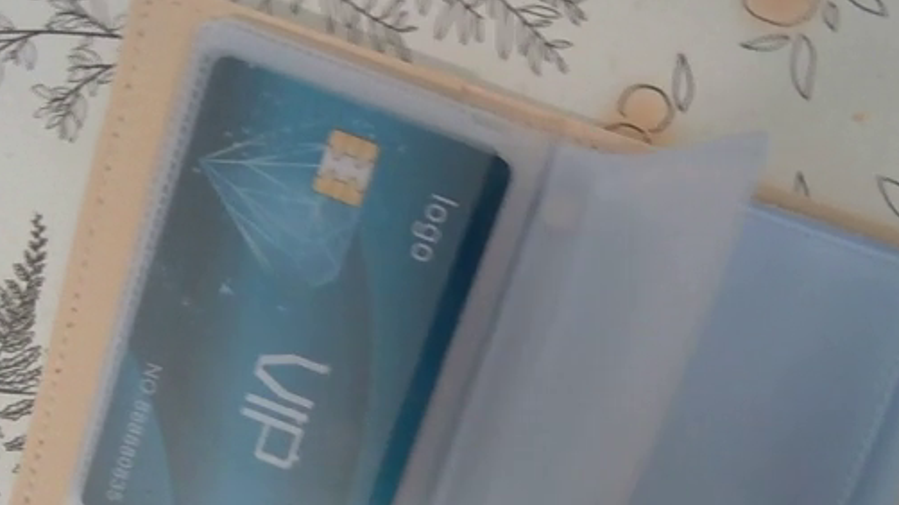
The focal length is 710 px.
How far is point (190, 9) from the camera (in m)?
0.128
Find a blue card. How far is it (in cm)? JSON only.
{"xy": [312, 264], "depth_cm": 12.3}
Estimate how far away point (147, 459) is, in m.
0.130
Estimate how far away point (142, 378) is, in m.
0.131
